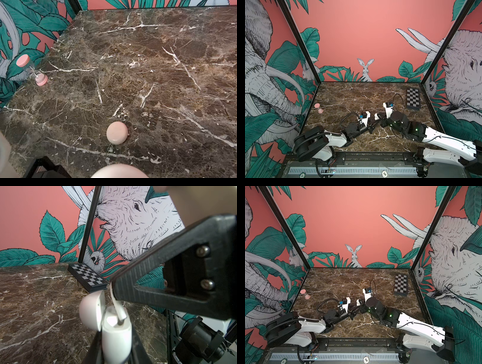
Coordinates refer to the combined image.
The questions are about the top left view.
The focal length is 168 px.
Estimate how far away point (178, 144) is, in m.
0.331
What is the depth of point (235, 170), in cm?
27.9
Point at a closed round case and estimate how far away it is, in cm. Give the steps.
Pixel: (117, 133)
Edge pixels: (109, 141), (125, 124)
Size in the image = √((125 − 109)² + (141 − 124)²) = 23 px
Real size ≈ 5.0 cm
Distance from the camera = focal length × real size ÷ size in the image = 168 × 5.0 ÷ 23 = 36.5 cm
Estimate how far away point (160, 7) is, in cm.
61.3
